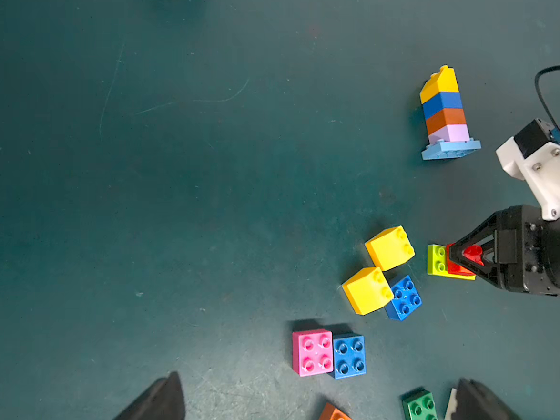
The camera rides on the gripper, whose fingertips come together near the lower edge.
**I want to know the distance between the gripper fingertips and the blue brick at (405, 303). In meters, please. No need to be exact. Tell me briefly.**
roughly 0.24 meters

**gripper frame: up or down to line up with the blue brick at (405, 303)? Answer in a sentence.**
In the gripper's frame, the vertical direction toward the blue brick at (405, 303) is down.

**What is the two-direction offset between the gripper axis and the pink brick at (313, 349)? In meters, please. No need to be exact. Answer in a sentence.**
The gripper should go 0.01 meters left and 0.13 meters down.

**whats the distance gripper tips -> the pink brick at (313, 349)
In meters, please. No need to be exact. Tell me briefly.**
Close to 0.19 meters.

